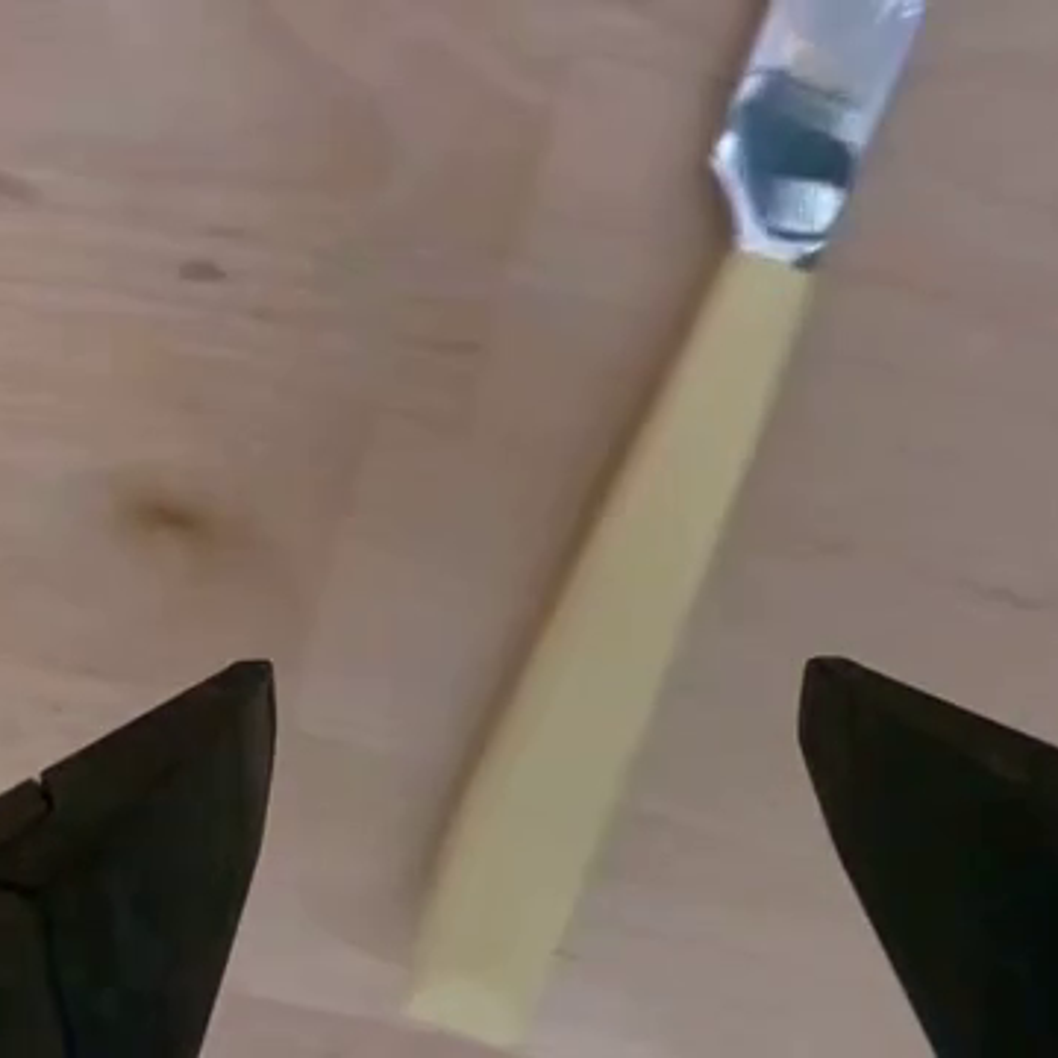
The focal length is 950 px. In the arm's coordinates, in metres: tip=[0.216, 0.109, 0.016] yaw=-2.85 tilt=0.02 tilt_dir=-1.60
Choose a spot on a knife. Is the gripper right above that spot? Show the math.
Knife: pixel (630, 601)
Spot straight below the gripper: (518, 607)
Offset right in the picture ≈ 0.015 m
Offset up in the picture ≈ 0.001 m
Picture right, in the arm's axes = (cos(yaw), sin(yaw)) = (cos(-2.85), sin(-2.85)) = (-0.958, -0.287)
Picture up, in the arm's axes = (-sin(yaw), cos(yaw)) = (0.287, -0.958)
Move = offset right * picture right + offset up * picture up = 0.015 * (-0.958, -0.287) + 0.001 * (0.287, -0.958) = (-0.014, -0.005) m
New position = tip + move = (0.216, 0.109) + (-0.014, -0.005) = (0.202, 0.104) m
Distance to move = sqrt((-0.014)^2 + (-0.005)^2) = 0.015 m
Lined up (within 0.02 m)? 0.015 < 0.02, so yes
